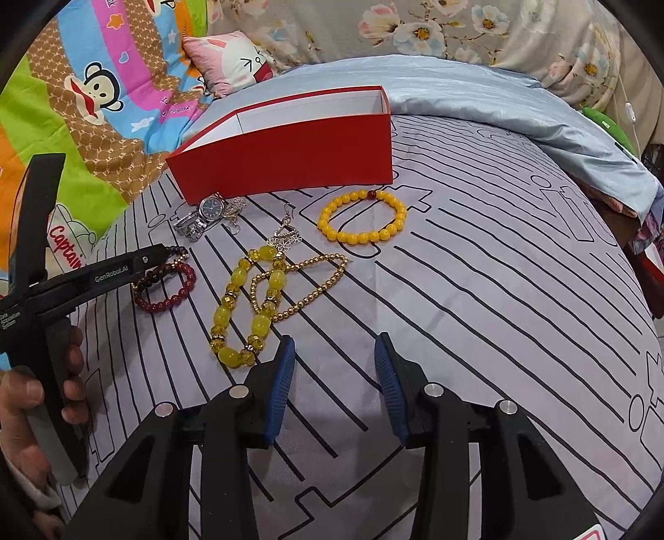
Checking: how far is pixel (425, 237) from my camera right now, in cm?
It's about 16.8 centimetres away.
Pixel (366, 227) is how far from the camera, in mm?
About 183 millimetres.
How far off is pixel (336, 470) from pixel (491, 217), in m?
They're about 0.196 metres apart.
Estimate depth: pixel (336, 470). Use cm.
Roughly 9.0 centimetres.
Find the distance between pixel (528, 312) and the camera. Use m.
About 0.117 metres.
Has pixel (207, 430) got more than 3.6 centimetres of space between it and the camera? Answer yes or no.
yes
